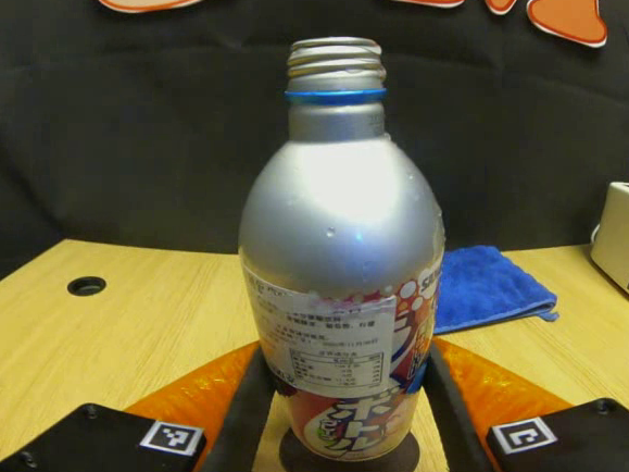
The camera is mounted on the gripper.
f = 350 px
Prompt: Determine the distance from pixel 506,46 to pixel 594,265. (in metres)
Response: approximately 0.418 m

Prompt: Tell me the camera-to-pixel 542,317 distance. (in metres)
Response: approximately 0.326 m

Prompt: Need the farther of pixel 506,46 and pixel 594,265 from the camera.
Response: pixel 594,265

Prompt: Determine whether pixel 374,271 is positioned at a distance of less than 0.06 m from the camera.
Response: no

